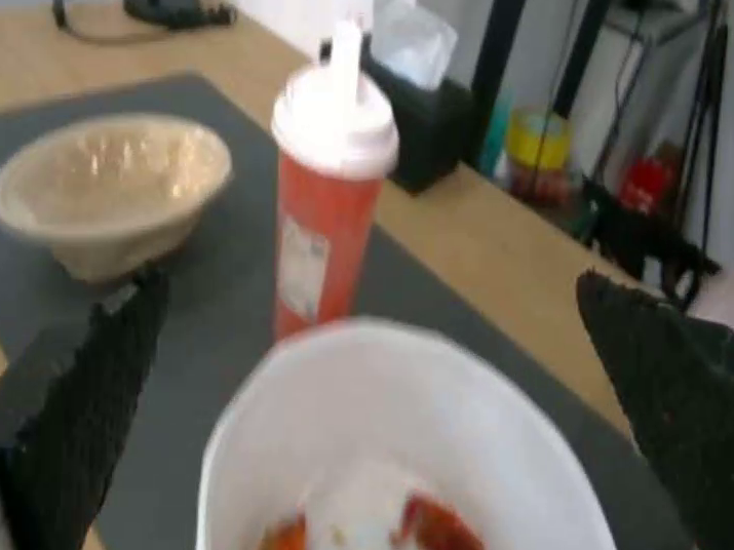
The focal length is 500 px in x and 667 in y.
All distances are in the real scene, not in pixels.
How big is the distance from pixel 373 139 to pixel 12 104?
53.2 cm

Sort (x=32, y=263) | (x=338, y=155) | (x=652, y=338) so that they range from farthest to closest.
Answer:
(x=32, y=263) > (x=338, y=155) > (x=652, y=338)

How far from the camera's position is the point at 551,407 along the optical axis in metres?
0.49

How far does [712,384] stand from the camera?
89 mm

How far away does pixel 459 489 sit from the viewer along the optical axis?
379mm

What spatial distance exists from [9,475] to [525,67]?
1169 millimetres

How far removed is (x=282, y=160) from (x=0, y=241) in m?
0.32

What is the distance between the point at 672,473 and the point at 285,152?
10.54 inches

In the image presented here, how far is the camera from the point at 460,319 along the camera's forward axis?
1.759ft

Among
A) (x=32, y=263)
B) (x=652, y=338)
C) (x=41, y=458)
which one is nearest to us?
(x=41, y=458)

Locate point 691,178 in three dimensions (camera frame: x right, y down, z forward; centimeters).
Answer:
(144.3, -32.4, 231.7)

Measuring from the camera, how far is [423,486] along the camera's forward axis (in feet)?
1.29

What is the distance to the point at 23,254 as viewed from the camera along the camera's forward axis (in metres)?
0.45

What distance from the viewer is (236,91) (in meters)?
0.75

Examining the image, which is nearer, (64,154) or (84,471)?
(84,471)

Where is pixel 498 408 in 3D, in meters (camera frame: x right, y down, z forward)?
(0.091, 0.070, 0.354)

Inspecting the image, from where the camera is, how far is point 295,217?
0.34m

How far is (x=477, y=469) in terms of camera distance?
0.37m

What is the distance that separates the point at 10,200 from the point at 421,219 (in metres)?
0.44

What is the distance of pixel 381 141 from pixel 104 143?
32.2cm

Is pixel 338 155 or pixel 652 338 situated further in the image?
pixel 338 155

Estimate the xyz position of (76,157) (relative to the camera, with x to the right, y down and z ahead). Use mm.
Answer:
(-288, -87, 475)
